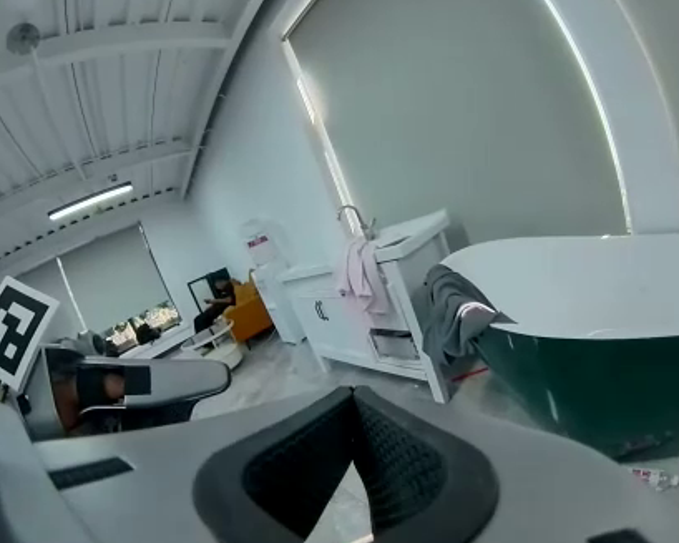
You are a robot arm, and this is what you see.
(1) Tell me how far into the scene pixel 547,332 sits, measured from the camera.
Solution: 39.3 cm.
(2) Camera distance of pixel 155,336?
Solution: 400.1 cm.
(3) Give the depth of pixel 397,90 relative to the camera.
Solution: 118.6 cm.
